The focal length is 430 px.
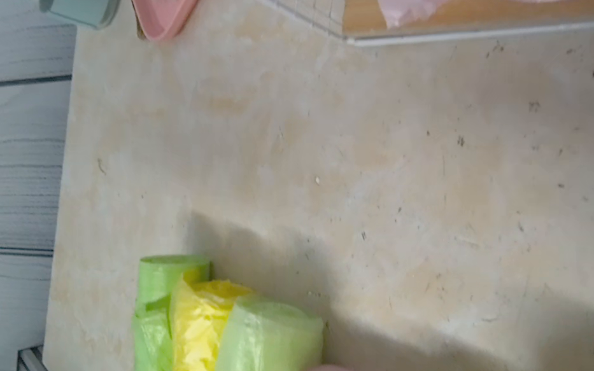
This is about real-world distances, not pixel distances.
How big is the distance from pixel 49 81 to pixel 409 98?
0.538m

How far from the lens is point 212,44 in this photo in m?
0.338

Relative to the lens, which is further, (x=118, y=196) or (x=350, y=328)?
(x=118, y=196)

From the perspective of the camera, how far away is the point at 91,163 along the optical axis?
0.497 m

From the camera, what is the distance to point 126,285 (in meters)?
0.428

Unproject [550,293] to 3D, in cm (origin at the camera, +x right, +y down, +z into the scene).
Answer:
(10.2, 4.0, 16.4)

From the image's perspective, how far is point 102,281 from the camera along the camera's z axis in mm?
468

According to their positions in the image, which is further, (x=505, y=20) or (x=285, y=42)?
(x=285, y=42)

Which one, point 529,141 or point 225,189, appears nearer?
point 529,141

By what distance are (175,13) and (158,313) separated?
0.218m

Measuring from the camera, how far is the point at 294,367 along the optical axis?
0.708 feet

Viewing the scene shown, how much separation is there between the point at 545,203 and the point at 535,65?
53mm

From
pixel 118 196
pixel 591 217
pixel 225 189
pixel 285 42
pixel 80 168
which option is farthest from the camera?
pixel 80 168

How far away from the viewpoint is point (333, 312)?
244 mm

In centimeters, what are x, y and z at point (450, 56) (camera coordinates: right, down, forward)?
(7.3, -5.7, 19.7)

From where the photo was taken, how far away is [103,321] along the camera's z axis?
18.18 inches

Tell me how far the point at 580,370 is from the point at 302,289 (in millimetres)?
149

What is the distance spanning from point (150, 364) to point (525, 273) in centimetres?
24.3

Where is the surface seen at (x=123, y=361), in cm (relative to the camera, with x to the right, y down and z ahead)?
(-16.5, 15.8, 42.7)

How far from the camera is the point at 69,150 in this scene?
21.34 inches

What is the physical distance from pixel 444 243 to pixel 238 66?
0.633 ft

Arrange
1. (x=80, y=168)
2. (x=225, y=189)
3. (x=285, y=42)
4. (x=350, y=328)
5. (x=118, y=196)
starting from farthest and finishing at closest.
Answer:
(x=80, y=168), (x=118, y=196), (x=225, y=189), (x=285, y=42), (x=350, y=328)

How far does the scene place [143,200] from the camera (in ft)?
1.346
